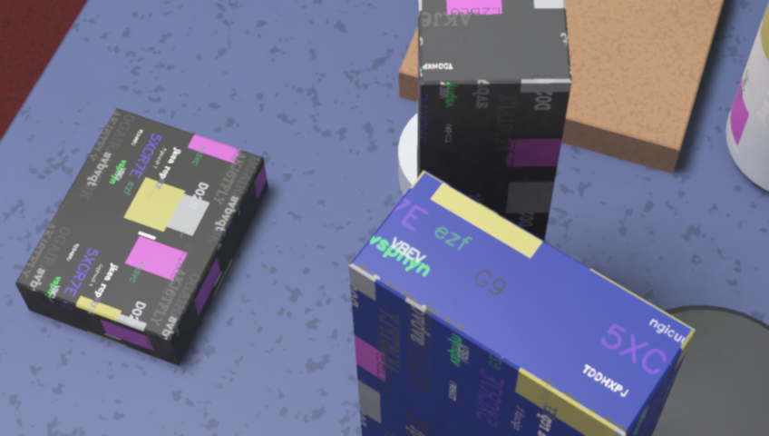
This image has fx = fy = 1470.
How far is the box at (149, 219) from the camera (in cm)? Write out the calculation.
Physical span ≈ 9.3 cm
Edge pixels: (92, 333), (193, 133)
Span in pixels = √((193 - 92)² + (333 - 133)²) = 224 px
Distance = focal length × physical span / span in pixels = 1470 × 9.3 / 224 = 61.0 cm
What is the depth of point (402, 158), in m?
0.614
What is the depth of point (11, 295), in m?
0.607
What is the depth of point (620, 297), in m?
0.410
